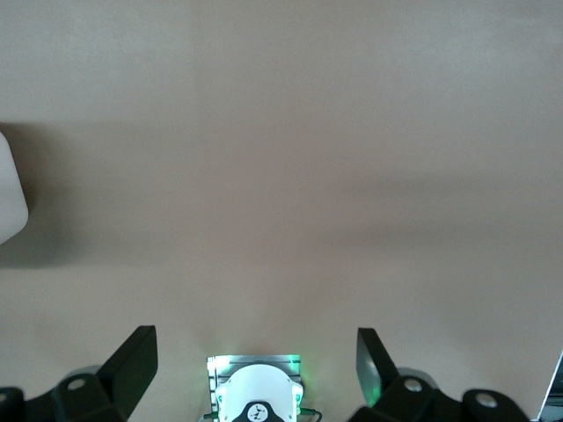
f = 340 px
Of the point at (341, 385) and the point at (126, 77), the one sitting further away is the point at (341, 385).
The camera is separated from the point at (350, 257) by 64.2 cm.
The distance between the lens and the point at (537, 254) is 65.4 cm.
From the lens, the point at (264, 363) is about 71.8 cm away.
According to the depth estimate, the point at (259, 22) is 50.4 cm from the camera.
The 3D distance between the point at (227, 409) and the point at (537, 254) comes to 67.0 cm.
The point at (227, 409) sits 65.1 cm from the camera.
